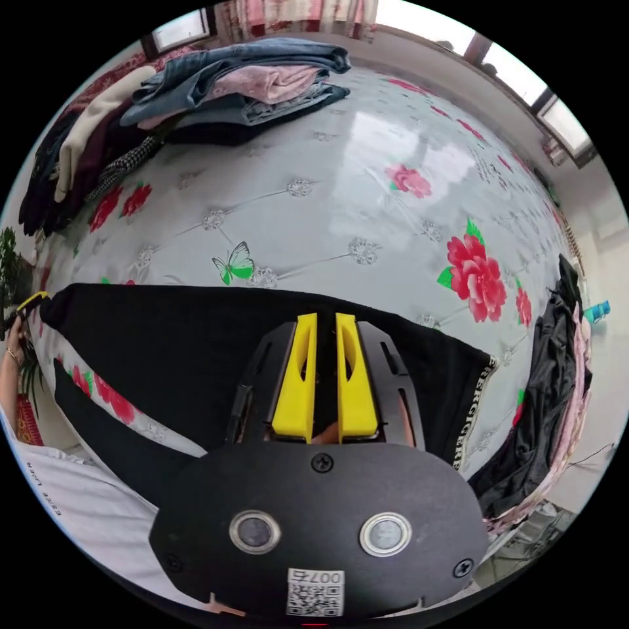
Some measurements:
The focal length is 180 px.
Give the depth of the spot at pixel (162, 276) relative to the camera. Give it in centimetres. It's about 17.2 cm away.
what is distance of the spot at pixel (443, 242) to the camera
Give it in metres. The camera is 0.197 m from the spot at pixel (443, 242).
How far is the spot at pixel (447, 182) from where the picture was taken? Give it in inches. The spot at pixel (447, 182) sits about 8.5 in away.
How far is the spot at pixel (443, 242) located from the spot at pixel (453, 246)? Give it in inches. 0.7 in or so.
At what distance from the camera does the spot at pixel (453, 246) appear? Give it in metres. Maybe 0.198 m.
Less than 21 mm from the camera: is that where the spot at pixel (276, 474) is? no
